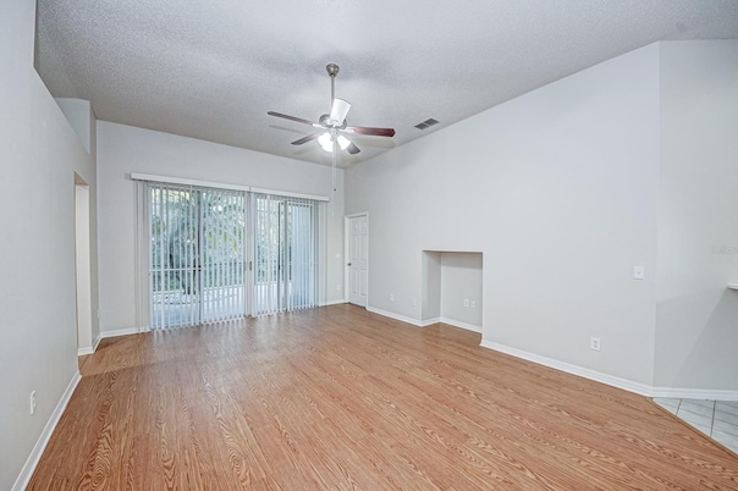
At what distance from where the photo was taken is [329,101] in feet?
12.1

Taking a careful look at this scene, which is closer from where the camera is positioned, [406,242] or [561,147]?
[561,147]

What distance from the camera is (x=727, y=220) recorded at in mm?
2603

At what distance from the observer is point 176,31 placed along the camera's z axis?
243cm

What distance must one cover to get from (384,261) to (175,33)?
4255 millimetres

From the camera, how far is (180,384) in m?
2.78

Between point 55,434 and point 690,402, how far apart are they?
5.01m

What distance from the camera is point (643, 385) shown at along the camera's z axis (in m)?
2.71

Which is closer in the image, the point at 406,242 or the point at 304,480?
the point at 304,480

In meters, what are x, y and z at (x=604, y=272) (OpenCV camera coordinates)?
(2.30, 0.27, 2.94)

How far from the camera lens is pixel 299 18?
2320 millimetres

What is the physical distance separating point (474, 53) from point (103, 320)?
18.6ft

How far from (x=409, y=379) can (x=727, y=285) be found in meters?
2.87

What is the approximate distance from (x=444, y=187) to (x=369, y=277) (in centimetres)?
241

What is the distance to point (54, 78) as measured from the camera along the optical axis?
310cm

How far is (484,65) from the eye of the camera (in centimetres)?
295

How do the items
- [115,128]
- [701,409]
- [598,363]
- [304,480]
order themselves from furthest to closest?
[115,128], [598,363], [701,409], [304,480]

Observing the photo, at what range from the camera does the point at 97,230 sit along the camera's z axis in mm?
4008

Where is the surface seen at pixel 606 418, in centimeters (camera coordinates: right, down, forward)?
(186, 136, 234)

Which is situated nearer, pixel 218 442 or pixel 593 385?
pixel 218 442

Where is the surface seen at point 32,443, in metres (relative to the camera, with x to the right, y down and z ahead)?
(-2.05, 1.21, 1.74)

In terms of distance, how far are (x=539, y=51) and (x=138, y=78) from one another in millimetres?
4018

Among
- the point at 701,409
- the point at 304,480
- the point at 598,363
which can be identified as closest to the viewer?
the point at 304,480
